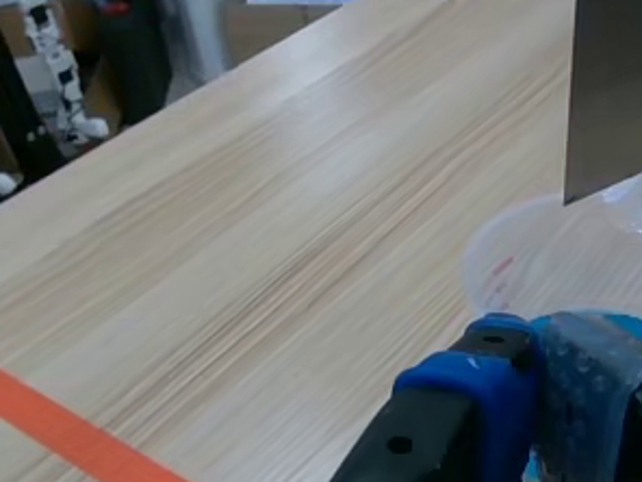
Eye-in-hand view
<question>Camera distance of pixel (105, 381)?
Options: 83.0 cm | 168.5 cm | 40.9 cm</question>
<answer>40.9 cm</answer>
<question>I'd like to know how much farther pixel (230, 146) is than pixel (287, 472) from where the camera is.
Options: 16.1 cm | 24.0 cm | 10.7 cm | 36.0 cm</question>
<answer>24.0 cm</answer>
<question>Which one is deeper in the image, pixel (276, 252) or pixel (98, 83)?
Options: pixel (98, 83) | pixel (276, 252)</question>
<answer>pixel (98, 83)</answer>
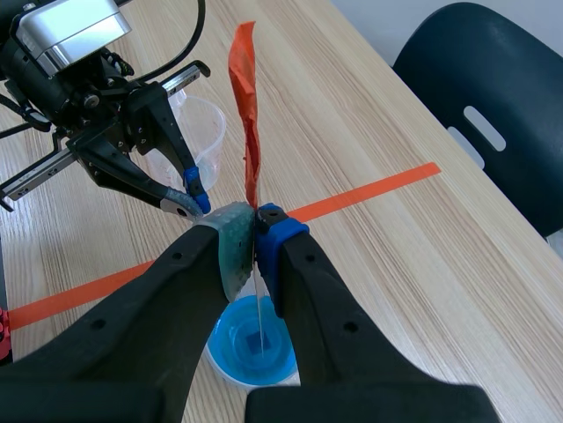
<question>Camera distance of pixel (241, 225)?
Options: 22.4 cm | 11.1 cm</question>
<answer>11.1 cm</answer>
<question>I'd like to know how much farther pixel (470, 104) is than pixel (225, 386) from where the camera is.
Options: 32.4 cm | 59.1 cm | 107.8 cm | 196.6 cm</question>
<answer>32.4 cm</answer>
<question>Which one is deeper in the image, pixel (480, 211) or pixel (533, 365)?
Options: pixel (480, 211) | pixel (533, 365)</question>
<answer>pixel (480, 211)</answer>
